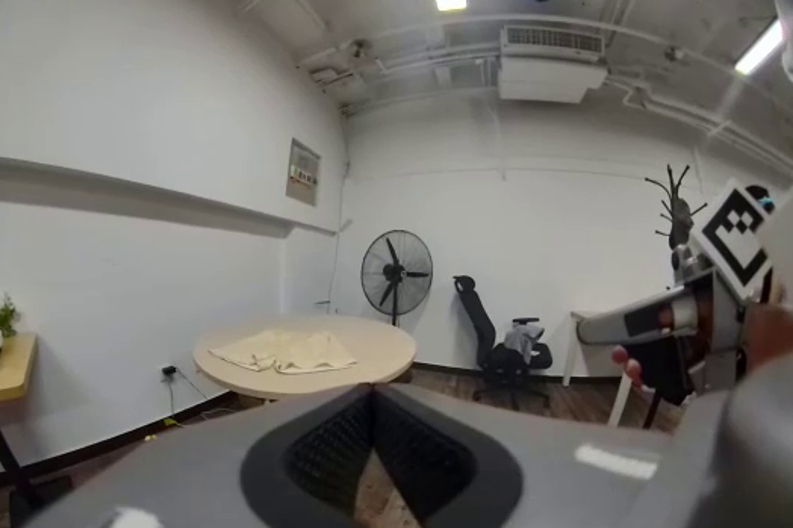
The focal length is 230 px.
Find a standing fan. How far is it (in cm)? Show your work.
Pixel: (398, 277)
Opposite edges: (368, 301), (425, 244)
Size in the image = sqrt((425 - 368)^2 + (301 - 244)^2) = 81 px
Real size ≈ 72.8 cm
Depth = focal length * real size / size in the image = 230 * 72.8 / 81 = 206.7 cm
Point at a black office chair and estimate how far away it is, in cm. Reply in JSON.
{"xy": [477, 319], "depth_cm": 166.6}
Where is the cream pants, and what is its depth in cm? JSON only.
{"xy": [285, 348], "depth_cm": 80.9}
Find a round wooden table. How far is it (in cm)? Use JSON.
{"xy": [388, 344], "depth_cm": 94.9}
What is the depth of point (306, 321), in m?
1.250
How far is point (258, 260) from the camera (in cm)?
166.7
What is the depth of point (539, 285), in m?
1.834
